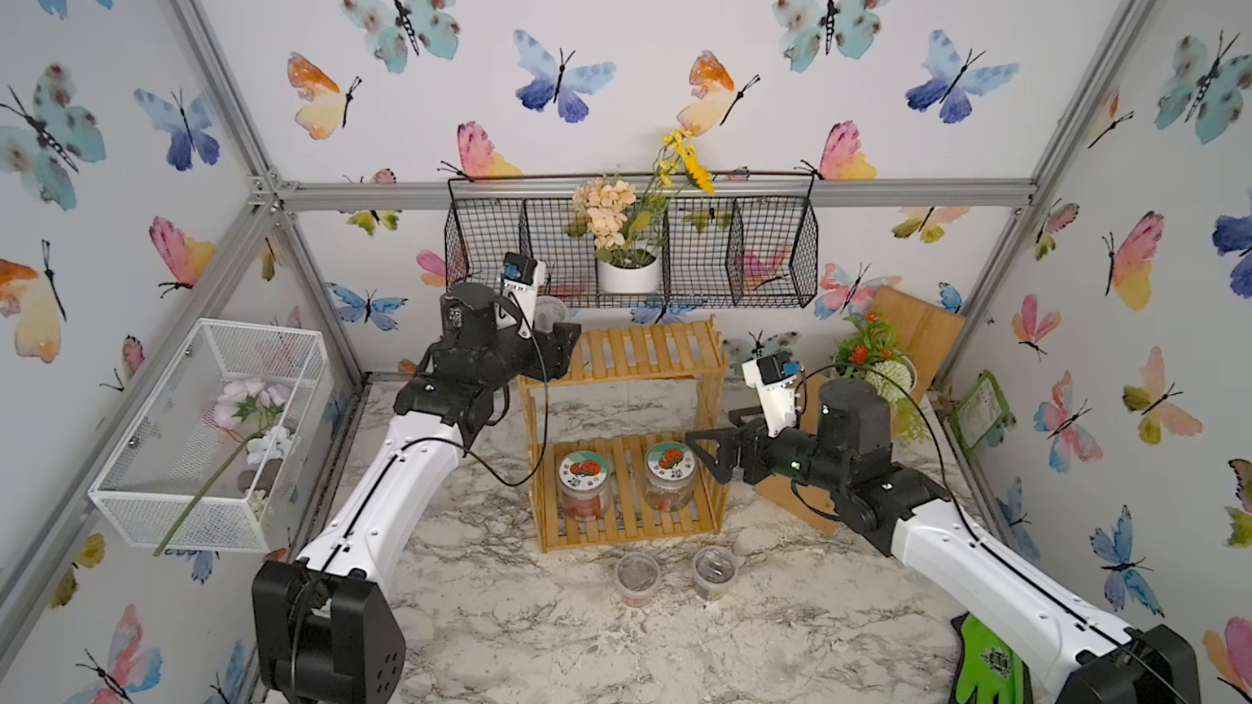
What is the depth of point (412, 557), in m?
0.987
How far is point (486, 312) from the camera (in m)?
0.627
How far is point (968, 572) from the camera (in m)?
0.515
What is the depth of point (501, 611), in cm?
92.7
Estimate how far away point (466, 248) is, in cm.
101.3
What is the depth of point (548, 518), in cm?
100.8
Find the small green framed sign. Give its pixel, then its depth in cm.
(977, 417), 115.1 cm
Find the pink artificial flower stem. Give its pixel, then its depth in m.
(247, 408), 0.759 m
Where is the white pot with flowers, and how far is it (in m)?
(622, 224), 0.844 m
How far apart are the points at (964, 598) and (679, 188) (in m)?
0.659
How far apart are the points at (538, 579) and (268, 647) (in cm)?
51.6
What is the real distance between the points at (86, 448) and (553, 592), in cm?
59.2
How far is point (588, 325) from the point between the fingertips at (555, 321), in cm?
4.4
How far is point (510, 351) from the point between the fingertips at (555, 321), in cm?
13.8
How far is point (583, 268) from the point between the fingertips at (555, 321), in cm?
15.0
